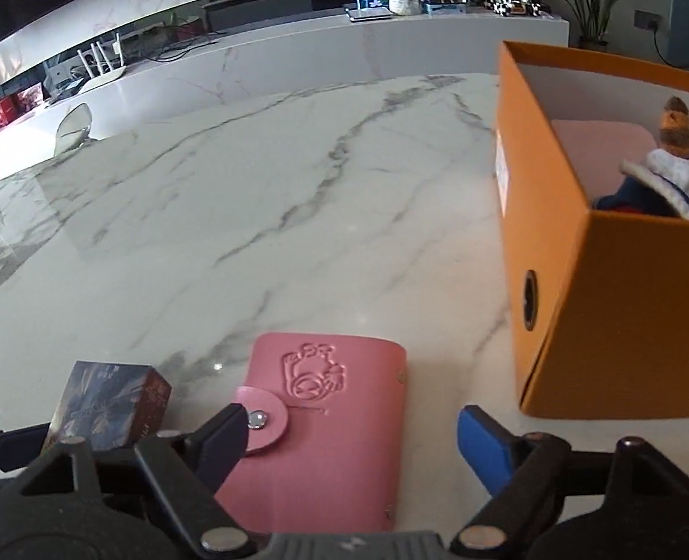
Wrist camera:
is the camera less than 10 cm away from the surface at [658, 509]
Yes
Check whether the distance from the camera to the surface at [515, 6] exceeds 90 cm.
Yes
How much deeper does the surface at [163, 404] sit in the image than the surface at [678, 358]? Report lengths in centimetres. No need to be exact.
Around 6 cm deeper.
